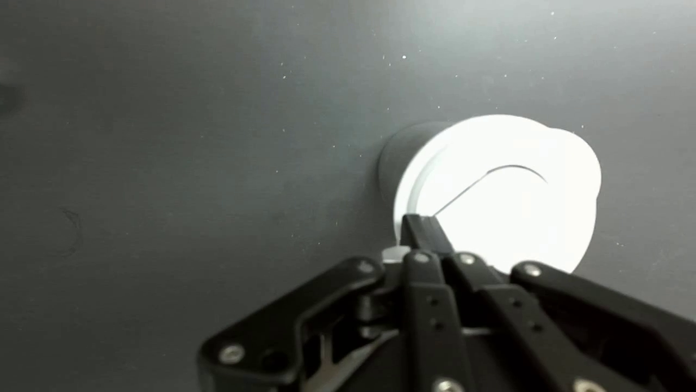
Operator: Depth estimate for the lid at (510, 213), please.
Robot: ~6.6 inches.
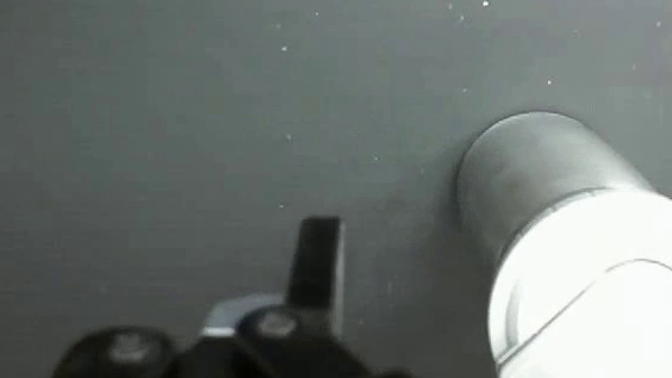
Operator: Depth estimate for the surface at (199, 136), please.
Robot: ~20.9 inches.
